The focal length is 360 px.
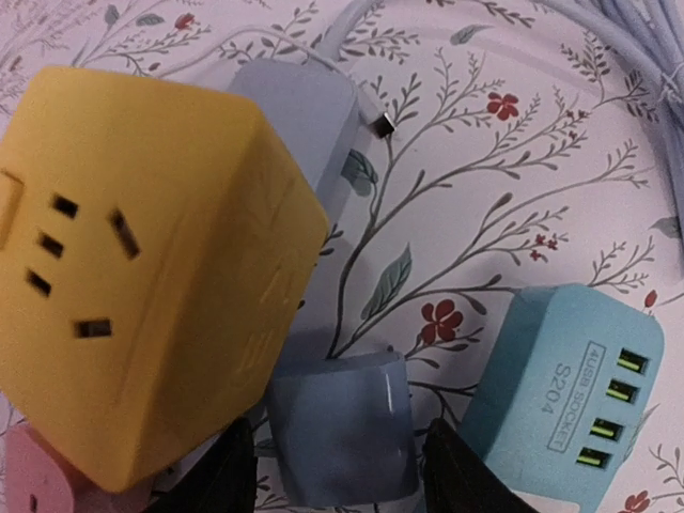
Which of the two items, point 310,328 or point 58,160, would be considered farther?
point 310,328

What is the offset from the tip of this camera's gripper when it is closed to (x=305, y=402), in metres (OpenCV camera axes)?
(-0.009, -0.011, 0.001)

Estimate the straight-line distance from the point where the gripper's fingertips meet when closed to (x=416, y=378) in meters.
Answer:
0.037

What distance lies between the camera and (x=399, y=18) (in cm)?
13.9

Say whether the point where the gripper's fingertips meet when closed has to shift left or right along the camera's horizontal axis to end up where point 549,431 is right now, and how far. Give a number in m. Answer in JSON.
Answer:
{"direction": "right", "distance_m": 0.058}

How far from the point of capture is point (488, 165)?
125 millimetres

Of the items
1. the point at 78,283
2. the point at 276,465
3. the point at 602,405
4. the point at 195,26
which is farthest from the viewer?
the point at 195,26

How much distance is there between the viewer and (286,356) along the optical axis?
0.122 m

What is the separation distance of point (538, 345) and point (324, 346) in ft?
0.226

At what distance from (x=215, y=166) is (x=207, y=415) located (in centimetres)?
4.3

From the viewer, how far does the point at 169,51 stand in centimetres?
15.0

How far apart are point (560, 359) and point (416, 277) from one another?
55mm

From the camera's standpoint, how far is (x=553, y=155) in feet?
0.403

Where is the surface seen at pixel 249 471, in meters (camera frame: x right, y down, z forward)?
(-0.024, 0.060, 0.085)

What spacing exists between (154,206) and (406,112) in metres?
0.112

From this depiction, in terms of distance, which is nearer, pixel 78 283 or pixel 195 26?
pixel 78 283

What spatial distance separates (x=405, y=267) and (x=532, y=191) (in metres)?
0.057

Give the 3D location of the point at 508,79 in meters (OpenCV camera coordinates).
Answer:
(0.070, -0.071, 0.129)

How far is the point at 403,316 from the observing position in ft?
0.395

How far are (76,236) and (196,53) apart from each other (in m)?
0.143

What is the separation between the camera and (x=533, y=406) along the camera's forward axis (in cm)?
8.3

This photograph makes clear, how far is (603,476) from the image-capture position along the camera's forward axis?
7.6 centimetres

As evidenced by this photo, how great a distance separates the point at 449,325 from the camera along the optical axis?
0.118 meters

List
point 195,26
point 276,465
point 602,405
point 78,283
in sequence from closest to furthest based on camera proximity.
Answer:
point 78,283 → point 602,405 → point 276,465 → point 195,26

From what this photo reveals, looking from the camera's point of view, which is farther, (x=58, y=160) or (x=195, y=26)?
(x=195, y=26)

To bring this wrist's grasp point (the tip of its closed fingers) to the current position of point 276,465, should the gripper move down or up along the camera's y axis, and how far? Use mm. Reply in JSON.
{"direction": "down", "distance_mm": 26}

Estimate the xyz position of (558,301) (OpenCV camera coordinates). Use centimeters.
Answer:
(6.0, 1.4, 8.7)
